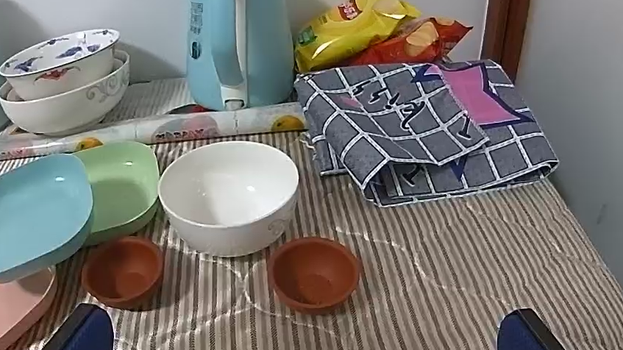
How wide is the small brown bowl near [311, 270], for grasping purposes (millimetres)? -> 72
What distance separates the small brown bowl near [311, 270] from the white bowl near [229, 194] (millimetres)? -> 116
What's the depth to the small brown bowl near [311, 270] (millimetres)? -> 373
